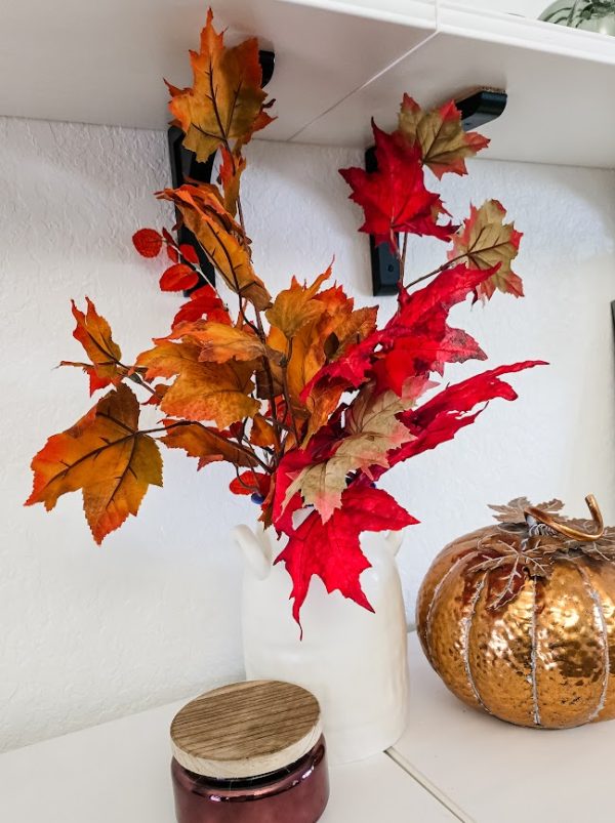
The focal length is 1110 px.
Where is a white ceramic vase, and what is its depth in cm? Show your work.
Pixel: (331, 643)
Edge pixels: (245, 526), (395, 741)
Apparent size = sqrt((395 - 245)^2 + (741 - 526)^2) = 262 px
True size: about 21.9 cm
Depth = focal length * true size / apparent size = 1110 * 21.9 / 262 = 92.8 cm
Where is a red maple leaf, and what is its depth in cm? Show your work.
Pixel: (454, 411)
Edge pixels: (372, 472), (540, 360)
Apparent size = sqrt((540 - 372)^2 + (472 - 360)^2) = 202 px
True size: about 15.8 cm
Depth = focal length * true size / apparent size = 1110 * 15.8 / 202 = 86.8 cm
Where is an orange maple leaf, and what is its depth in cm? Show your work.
Pixel: (99, 464)
Edge pixels: (48, 509), (138, 409)
Apparent size = sqrt((138 - 48)^2 + (509 - 409)^2) = 135 px
True size: about 10.5 cm
Depth = focal length * true size / apparent size = 1110 * 10.5 / 135 = 86.3 cm
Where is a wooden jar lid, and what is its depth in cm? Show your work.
Pixel: (246, 729)
Edge pixels: (171, 744), (319, 714)
Apparent size = sqrt((319 - 171)^2 + (744 - 714)^2) = 151 px
True size: about 11.5 cm
Depth = focal length * true size / apparent size = 1110 * 11.5 / 151 = 84.5 cm
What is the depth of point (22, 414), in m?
1.00
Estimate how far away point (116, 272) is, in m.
1.03
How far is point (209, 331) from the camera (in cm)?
78.8
